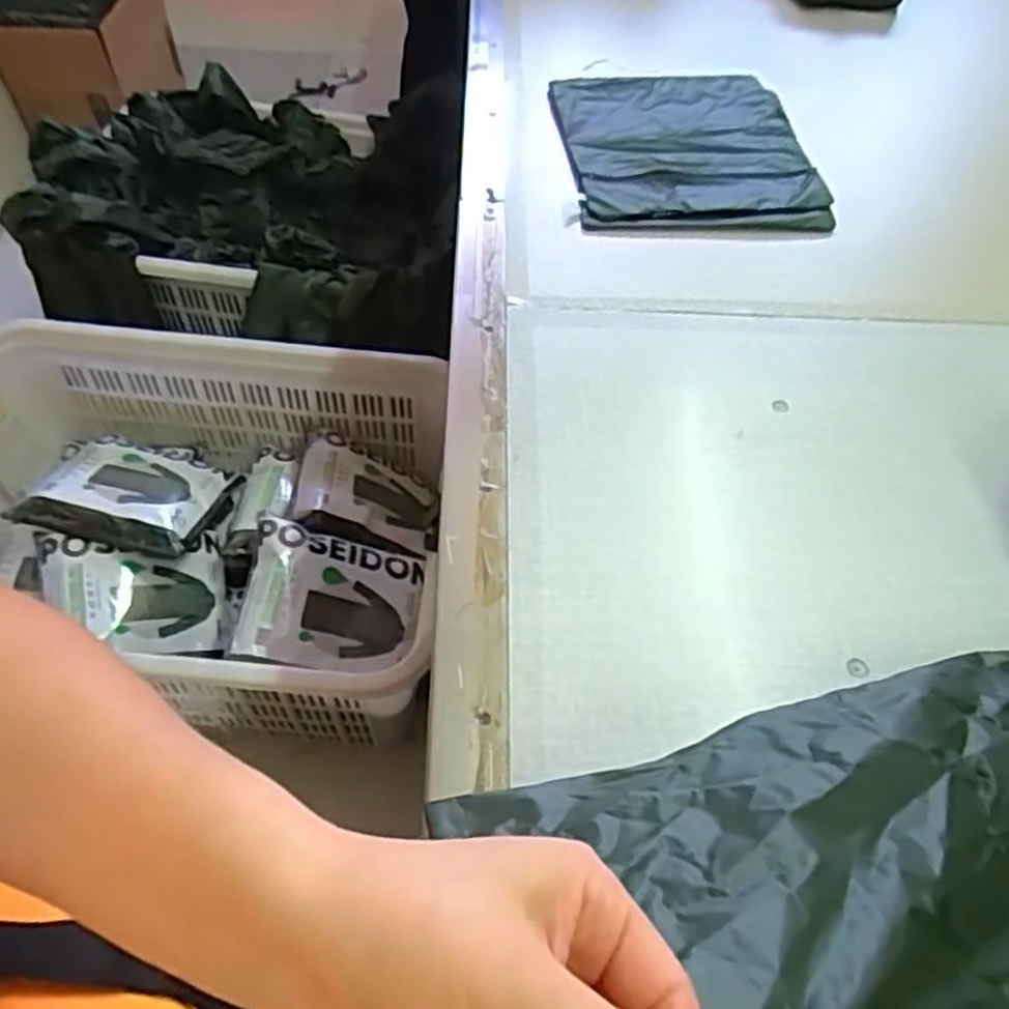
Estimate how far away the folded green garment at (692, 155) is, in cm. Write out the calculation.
Opposite edges: (550, 84), (834, 227)
Physical size ≈ 37.5 cm
Size in pixels = √((834 − 550)² + (227 − 84)²) = 318 px
Focal length ≈ 780 px
Distance = focal length × physical size / size in pixels = 780 × 37.5 / 318 = 92.0 cm
